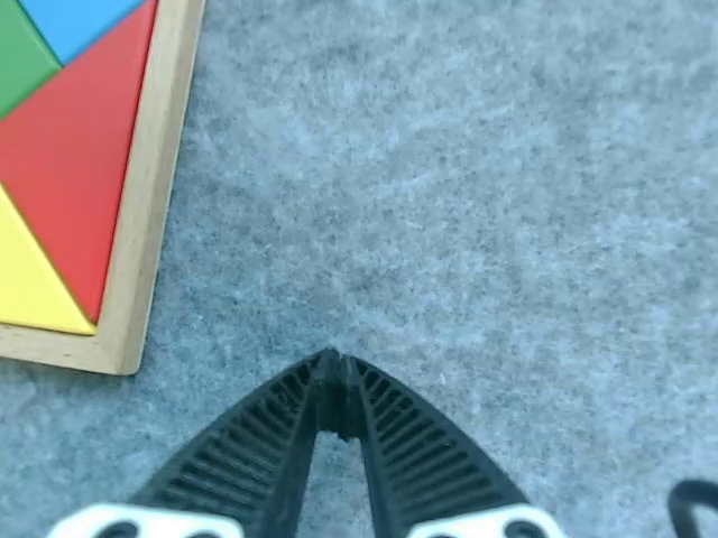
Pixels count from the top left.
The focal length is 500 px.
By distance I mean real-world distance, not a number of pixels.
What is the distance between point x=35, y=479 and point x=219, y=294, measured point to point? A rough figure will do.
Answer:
Looks like 0.07 m.
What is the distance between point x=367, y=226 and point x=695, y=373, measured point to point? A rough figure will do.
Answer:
Looks like 0.09 m.
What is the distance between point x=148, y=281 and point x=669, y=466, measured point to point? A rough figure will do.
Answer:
Looks like 0.15 m.
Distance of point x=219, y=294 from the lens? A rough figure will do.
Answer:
Its depth is about 0.14 m.
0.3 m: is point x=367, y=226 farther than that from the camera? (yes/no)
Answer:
no
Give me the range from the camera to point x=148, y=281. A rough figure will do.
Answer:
I'd estimate 0.14 m.
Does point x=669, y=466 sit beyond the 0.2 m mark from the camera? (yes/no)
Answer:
no
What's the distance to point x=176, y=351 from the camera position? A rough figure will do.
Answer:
About 0.14 m.
